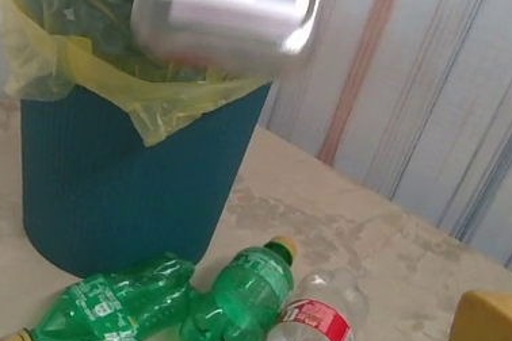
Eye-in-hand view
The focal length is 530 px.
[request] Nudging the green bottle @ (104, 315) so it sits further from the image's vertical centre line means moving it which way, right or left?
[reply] left
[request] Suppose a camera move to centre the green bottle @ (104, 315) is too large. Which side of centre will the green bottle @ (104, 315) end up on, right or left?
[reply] right
